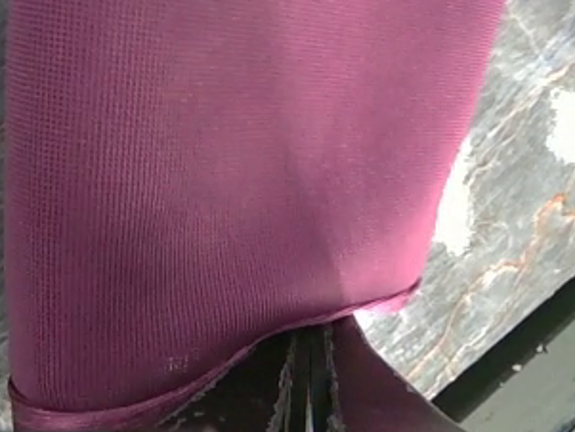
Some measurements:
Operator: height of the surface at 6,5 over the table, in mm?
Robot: 0 millimeters
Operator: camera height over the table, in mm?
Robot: 97 millimeters
